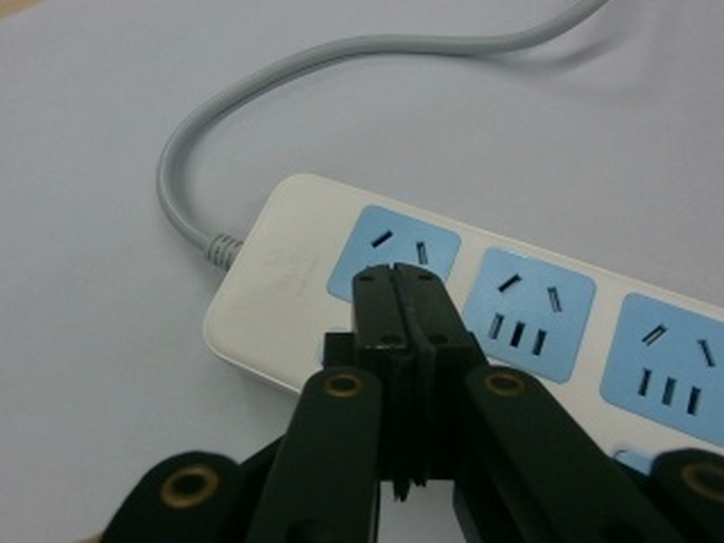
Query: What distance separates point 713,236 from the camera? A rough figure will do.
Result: 18 centimetres.
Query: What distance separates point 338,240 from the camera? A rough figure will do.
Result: 16 centimetres.
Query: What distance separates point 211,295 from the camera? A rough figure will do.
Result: 19 centimetres.
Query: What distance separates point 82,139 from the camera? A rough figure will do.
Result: 23 centimetres.
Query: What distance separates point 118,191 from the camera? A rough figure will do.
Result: 22 centimetres.
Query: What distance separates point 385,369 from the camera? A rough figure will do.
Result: 8 centimetres.
